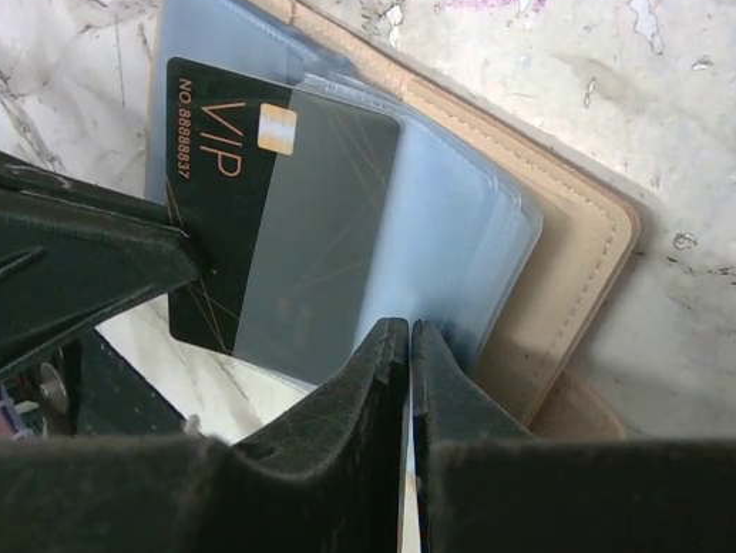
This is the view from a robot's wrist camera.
Which has more distance from the camera: point column 187, row 486 or point column 572, row 190?
It's point column 572, row 190.
closer one? point column 325, row 391 / point column 497, row 315
Point column 325, row 391, by the look of it.
Which is closest to the camera between point column 631, row 213 and point column 172, row 47?
I'd say point column 631, row 213.
Check whether the distance from the camera to point column 672, row 17 is below 4 centimeters.
No
